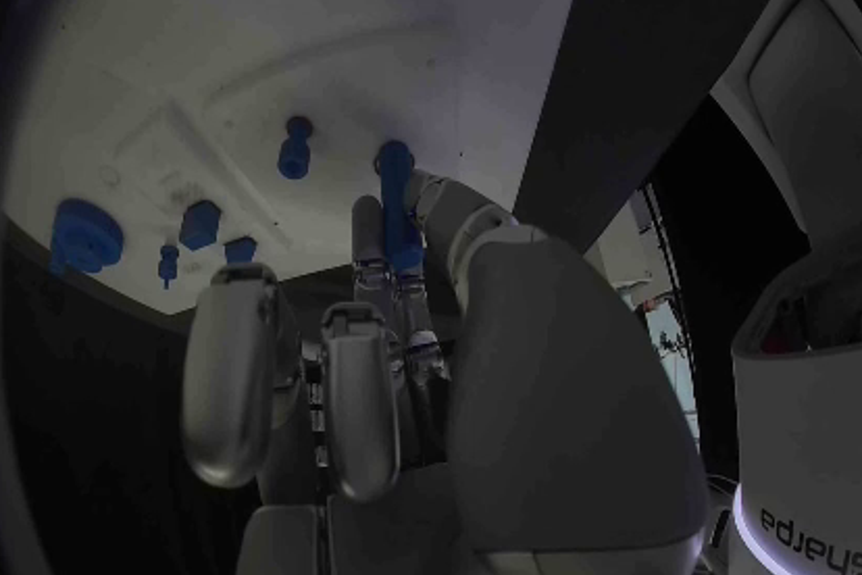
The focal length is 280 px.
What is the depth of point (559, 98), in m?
0.13
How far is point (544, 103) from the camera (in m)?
0.13
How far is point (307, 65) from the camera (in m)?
0.08
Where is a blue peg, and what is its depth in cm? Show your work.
Pixel: (294, 146)
Endpoints: (291, 177), (302, 118)
Apparent span = √((302 - 291)² + (177 - 118)²) = 60 px
True span ≈ 2.2 cm
Depth = focal length · true span / apparent span = 280 · 2.2 / 60 = 10.3 cm
